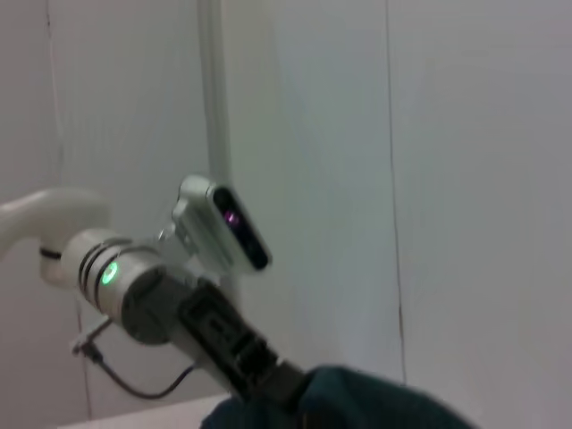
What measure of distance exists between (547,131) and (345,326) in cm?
42.7

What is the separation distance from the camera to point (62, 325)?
132.3 cm

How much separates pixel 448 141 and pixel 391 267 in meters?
0.182

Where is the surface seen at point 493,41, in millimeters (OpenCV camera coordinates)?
(181, -157, 490)

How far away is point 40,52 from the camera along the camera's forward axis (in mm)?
1238

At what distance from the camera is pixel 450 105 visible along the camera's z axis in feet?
1.795

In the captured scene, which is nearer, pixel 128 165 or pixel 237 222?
pixel 237 222

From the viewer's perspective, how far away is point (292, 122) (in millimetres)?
875

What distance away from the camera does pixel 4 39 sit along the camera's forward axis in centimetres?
122.6

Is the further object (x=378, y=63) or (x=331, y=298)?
(x=331, y=298)

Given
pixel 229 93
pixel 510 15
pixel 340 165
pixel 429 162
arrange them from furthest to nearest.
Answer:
pixel 229 93
pixel 340 165
pixel 429 162
pixel 510 15

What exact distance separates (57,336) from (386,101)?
1.055 metres

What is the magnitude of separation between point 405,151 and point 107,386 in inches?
41.15

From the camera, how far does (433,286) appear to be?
1.973ft

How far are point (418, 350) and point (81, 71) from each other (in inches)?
39.56

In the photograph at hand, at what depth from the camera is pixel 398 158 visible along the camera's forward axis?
0.632 m

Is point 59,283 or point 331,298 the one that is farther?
point 331,298

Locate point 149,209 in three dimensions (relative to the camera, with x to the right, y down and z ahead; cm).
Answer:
(-33.4, -1.6, 127.2)

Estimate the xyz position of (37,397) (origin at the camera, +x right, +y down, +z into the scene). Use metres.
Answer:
(-0.620, 0.442, 1.334)

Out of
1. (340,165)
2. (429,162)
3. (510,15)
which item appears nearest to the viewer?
(510,15)

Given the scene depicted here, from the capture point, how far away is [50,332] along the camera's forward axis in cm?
131.9

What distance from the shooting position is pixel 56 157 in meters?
1.253

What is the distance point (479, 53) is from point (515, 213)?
0.499ft
